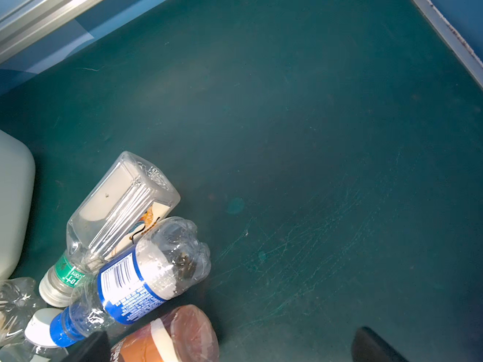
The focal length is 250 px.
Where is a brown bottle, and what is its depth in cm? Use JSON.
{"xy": [164, 360], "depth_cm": 16.8}
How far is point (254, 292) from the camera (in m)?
0.22
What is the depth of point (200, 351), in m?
0.18
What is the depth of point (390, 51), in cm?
24.4
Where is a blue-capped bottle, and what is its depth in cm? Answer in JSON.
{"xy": [164, 264], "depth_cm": 19.5}
